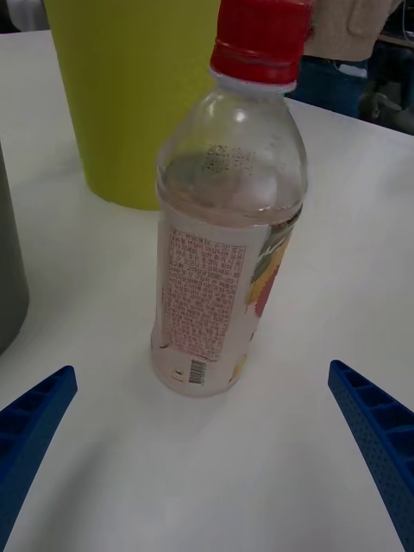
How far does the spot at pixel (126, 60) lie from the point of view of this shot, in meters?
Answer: 0.268
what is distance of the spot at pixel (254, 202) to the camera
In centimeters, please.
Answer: 13.0
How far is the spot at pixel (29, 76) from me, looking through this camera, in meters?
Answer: 0.655
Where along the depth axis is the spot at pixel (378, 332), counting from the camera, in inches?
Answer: 11.2
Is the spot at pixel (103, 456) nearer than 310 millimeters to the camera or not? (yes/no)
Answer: yes
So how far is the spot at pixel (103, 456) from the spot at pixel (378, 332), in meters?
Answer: 0.231
